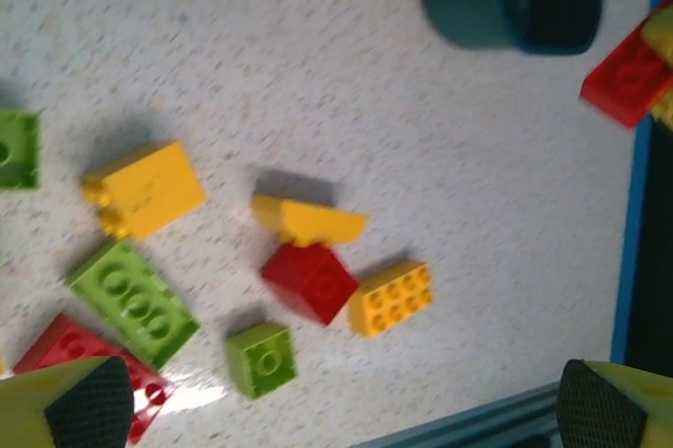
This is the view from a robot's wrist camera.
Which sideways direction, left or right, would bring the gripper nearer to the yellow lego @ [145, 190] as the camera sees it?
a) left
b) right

a)

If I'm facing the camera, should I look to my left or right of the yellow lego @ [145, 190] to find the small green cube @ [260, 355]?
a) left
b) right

a)

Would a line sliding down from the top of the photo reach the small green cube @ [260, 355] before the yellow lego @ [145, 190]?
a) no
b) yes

a)

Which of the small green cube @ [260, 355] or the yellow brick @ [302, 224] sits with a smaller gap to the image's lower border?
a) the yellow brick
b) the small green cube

b)

